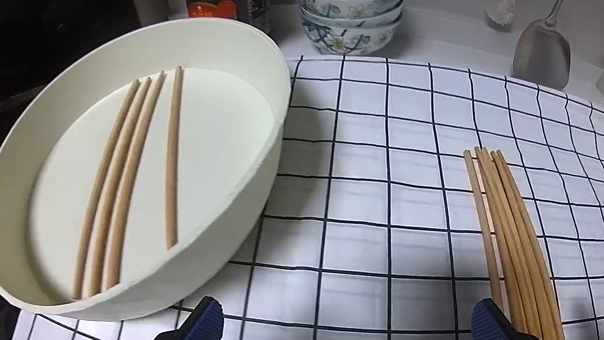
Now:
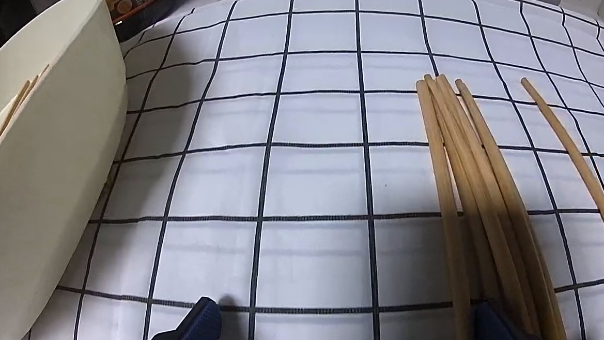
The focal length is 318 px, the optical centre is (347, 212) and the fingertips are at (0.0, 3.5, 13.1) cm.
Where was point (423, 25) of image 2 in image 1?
[473, 107]
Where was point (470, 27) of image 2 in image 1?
[502, 110]
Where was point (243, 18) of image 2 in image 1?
[351, 80]
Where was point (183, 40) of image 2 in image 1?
[304, 86]
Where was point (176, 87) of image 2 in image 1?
[309, 125]
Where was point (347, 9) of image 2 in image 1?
[425, 88]
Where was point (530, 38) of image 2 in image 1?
[541, 119]
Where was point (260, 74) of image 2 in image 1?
[372, 130]
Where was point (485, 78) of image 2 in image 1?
[509, 150]
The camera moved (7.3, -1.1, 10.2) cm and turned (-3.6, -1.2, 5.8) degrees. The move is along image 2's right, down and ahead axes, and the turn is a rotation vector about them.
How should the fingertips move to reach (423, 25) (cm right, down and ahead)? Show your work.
Same point in image 1: (473, 107)
Lens distortion: too large to triangulate
Estimated depth ≈ 19.4 cm
Right of the camera ≈ 5.4 cm
Down from the camera ≈ -13.3 cm
Offset = (right, down, depth) - fingertips = (5.4, -13.3, 19.4) - (0.0, 3.5, 13.1) = (5.4, -16.8, 6.3) cm
Between the fingers? no
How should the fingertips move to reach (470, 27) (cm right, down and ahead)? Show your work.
Same point in image 1: (502, 110)
Lens distortion: too large to triangulate
Estimated depth ≈ 19.6 cm
Right of the camera ≈ 9.2 cm
Down from the camera ≈ -13.9 cm
Offset = (right, down, depth) - fingertips = (9.2, -13.9, 19.6) - (0.0, 3.5, 13.1) = (9.2, -17.4, 6.5) cm
Between the fingers? no
